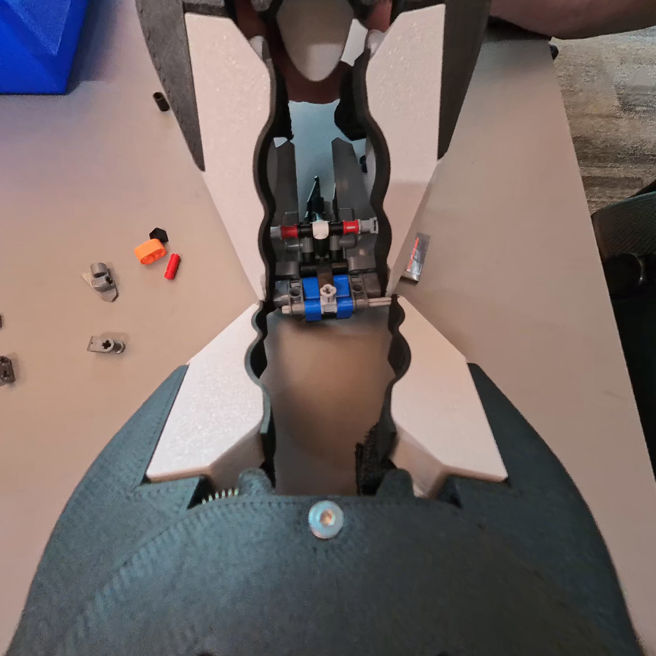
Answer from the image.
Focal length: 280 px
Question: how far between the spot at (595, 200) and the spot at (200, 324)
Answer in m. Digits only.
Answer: 1.521

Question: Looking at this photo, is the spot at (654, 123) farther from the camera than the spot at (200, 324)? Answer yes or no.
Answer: Yes

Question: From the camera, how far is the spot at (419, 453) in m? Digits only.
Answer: 0.064

